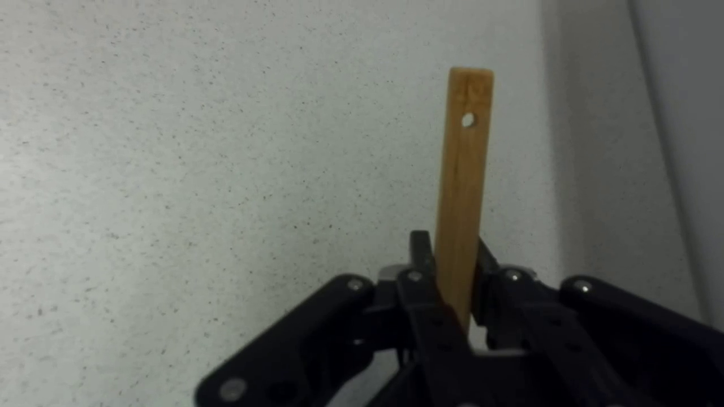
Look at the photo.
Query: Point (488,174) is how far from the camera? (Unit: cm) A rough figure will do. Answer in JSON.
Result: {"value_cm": 42}
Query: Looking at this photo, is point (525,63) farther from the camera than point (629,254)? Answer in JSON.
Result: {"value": true}
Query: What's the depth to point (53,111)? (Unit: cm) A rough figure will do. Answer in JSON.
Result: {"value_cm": 24}
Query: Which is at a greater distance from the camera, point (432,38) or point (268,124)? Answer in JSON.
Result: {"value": "point (432,38)"}
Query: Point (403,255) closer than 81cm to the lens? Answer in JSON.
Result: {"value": true}
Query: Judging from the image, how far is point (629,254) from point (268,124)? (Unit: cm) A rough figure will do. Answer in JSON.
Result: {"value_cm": 39}
